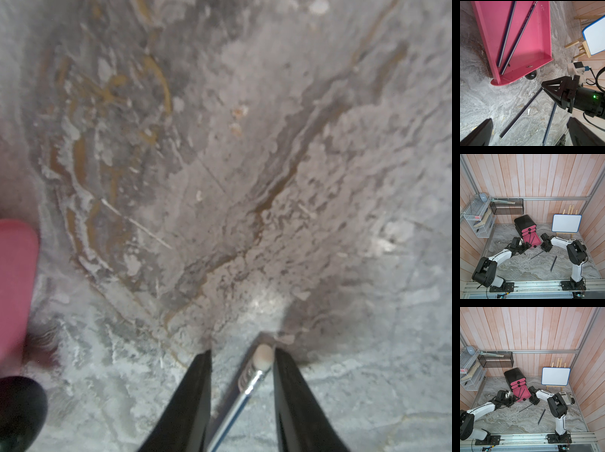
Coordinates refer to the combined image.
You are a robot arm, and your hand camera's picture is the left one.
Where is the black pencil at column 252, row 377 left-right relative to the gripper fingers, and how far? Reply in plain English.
0.2 cm to the right.
